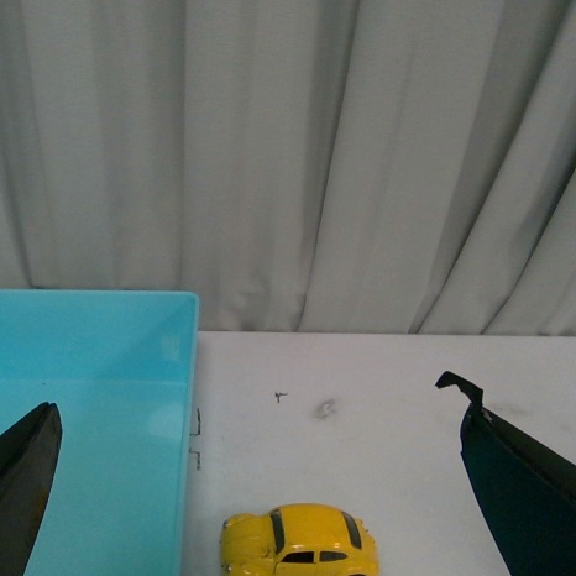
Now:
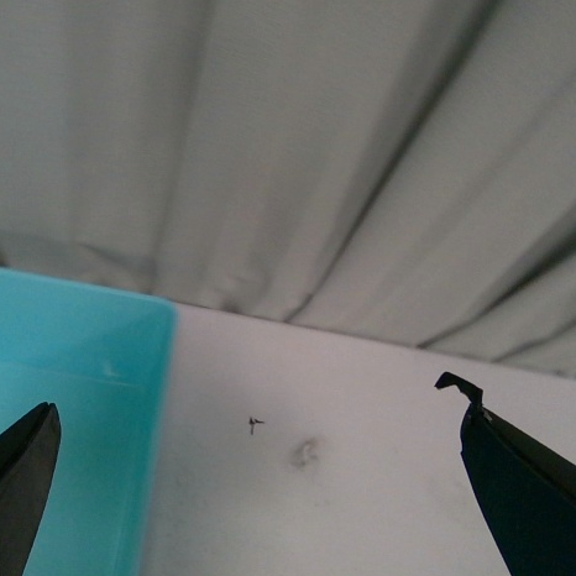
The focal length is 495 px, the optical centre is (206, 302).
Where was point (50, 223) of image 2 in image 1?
[99, 268]
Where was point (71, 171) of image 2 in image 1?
[110, 222]
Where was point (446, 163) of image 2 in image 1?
[358, 157]
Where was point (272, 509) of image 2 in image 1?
[305, 453]
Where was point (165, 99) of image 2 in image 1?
[164, 157]
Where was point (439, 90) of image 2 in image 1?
[336, 112]
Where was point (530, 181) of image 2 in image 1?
[421, 157]
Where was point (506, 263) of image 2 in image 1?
[437, 227]
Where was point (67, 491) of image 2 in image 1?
[135, 455]
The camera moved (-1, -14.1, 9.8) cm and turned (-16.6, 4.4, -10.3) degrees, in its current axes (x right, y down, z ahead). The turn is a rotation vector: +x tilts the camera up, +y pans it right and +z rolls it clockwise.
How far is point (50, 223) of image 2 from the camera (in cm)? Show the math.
Same point in image 1: (99, 268)
Lens distortion: small
With the camera's turn undone = (99, 268) rotated by (16.6, -4.4, 10.3) degrees = (71, 90)
Disparity in y = 90 - 223 = -133 px
Pixels from centre = 90 - 302 = -212 px
Depth = (focal length * move down - pixels from centre * move ahead) / disparity = (495 * (-14.1) - (-212) * 9.8) / (-133) = (-6979.5 - (-2077.6)) / (-133) = -4901.9 / (-133) = 36.9 cm
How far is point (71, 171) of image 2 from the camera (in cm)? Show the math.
Same point in image 1: (110, 222)
Lens distortion: small
With the camera's turn undone = (110, 222) rotated by (16.6, -4.4, 10.3) degrees = (90, 38)
Disparity in y = 38 - 171 = -133 px
Pixels from centre = 38 - 302 = -264 px
Depth = (focal length * move down - pixels from centre * move ahead) / disparity = (495 * (-14.1) - (-264) * 9.8) / (-133) = (-6979.5 - (-2587.2)) / (-133) = -4392.3 / (-133) = 33.0 cm
